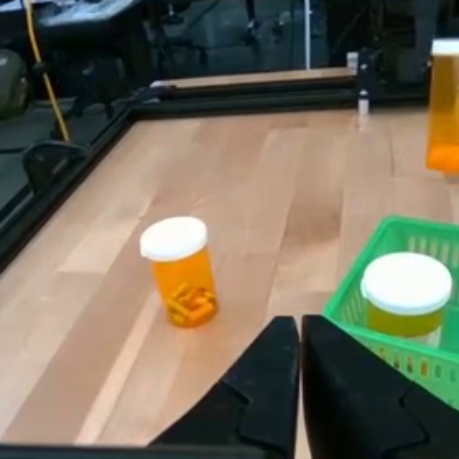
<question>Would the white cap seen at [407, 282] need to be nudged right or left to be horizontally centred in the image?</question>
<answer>left</answer>
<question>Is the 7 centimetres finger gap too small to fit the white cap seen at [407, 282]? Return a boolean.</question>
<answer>false</answer>
